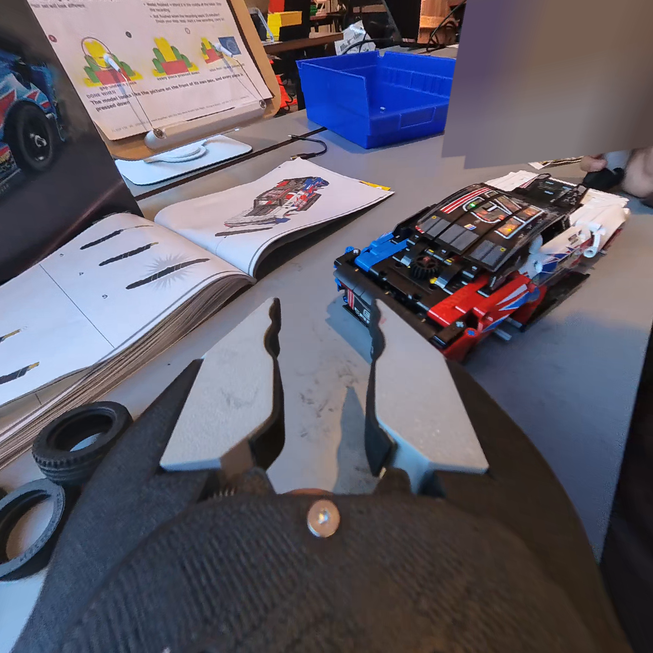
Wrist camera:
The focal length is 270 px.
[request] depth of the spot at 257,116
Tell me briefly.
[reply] Maybe 465 millimetres.
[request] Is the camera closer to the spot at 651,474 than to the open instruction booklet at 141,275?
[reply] Yes
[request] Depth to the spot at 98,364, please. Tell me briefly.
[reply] Roughly 191 millimetres from the viewpoint.
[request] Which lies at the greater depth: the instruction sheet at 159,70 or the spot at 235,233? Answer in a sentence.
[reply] My answer is the instruction sheet at 159,70.
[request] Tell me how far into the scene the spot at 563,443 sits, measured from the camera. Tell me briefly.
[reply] Roughly 165 millimetres.
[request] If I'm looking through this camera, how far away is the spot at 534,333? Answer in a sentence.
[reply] Its depth is about 219 millimetres.
